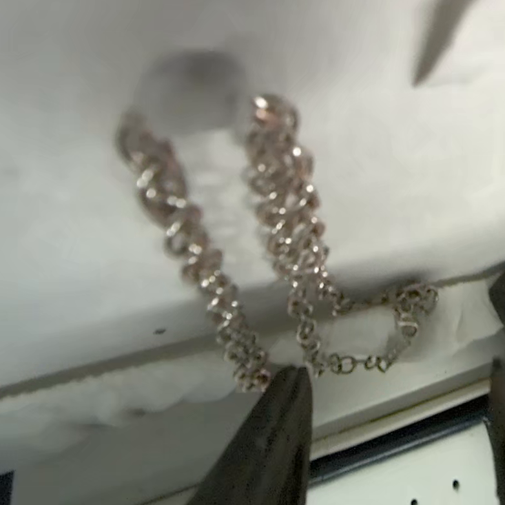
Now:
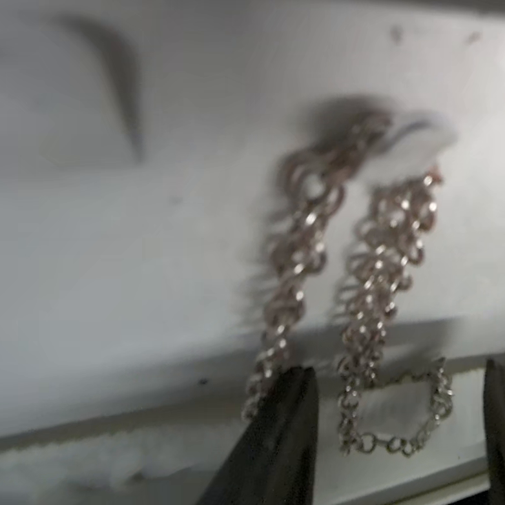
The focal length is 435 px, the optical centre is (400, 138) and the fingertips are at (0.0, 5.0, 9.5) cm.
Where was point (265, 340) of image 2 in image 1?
[203, 291]
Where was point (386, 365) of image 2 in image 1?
[348, 296]
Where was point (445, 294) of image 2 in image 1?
[386, 229]
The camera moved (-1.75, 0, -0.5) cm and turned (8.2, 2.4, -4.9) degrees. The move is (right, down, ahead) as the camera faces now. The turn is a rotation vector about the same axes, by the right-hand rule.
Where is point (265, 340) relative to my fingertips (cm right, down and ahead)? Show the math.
In image 1: (203, 291)
Lens distortion: small
With the camera's turn undone = (203, 291) rotated by (-8.2, -2.4, 4.9) degrees = (151, 349)
Shift in x = 151 − 265 = -114 px
Pixels from centre = 151 − 400 = -249 px
Depth = (focal length × move right − pixels from centre × move ahead) ÷ shift = (435 × (-1.75) − (-249) × (-0.5)) ÷ (-114) = (-761.25 − 124.5) ÷ (-114) = -885.75 ÷ (-114) = 7.8 cm
Right of the camera ≈ -2.4 cm
Down from the camera ≈ 3.4 cm
From the fingertips = (right, down, depth) − fingertips = (-2.4, 3.4, 7.8) − (0.0, 5.0, 9.5) = (-2.4, -1.6, -1.7) cm
Would the fingertips close on that exact spot? no
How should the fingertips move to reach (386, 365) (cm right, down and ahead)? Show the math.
In image 1: (348, 296)
Lens distortion: small
With the camera's turn undone = (348, 296) rotated by (-8.2, -2.4, 4.9) degrees = (308, 366)
Shift in x = 308 − 386 = -78 px
Pixels from centre = 308 − 400 = -92 px
Depth = (focal length × move right − pixels from centre × move ahead) ÷ shift = (435 × (-1.75) − (-92) × (-0.5)) ÷ (-78) = (-761.25 − 46) ÷ (-78) = -807.25 ÷ (-78) = 10.3 cm
Right of the camera ≈ -0.3 cm
Down from the camera ≈ 5.1 cm
From the fingertips = (right, down, depth) − fingertips = (-0.3, 5.1, 10.3) − (0.0, 5.0, 9.5) = (-0.3, 0.1, 0.8) cm
Would the fingertips close on that exact spot? maybe
